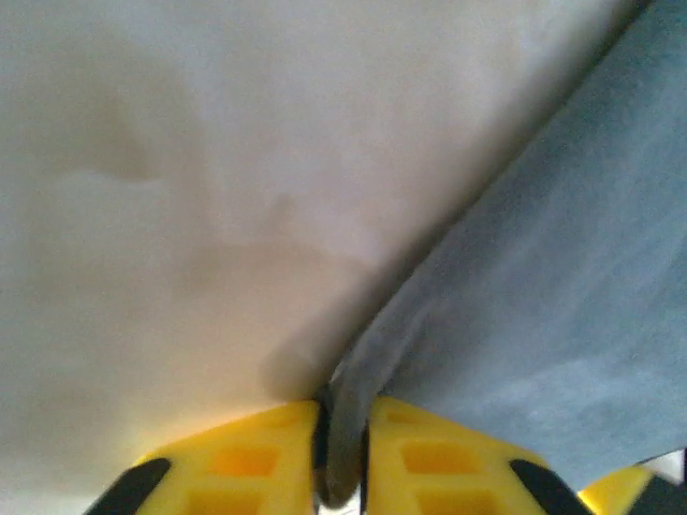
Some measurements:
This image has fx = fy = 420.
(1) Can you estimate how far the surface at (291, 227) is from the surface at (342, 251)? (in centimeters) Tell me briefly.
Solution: The surface at (291, 227) lies at a distance from the surface at (342, 251) of about 1.1 centimeters.
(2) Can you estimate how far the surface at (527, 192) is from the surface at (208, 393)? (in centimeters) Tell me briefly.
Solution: The surface at (527, 192) lies at a distance from the surface at (208, 393) of about 6.9 centimeters.
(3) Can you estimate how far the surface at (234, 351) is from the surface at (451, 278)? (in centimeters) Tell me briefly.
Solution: The surface at (234, 351) lies at a distance from the surface at (451, 278) of about 4.3 centimeters.
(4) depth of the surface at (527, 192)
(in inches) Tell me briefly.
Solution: The distance from the camera to the surface at (527, 192) is 3.2 inches.
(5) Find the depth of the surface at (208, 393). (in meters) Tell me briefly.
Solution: From the lens, the surface at (208, 393) is about 0.069 meters away.
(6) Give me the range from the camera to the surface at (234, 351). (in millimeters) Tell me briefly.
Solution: The camera sees the surface at (234, 351) at a depth of 66 millimeters.
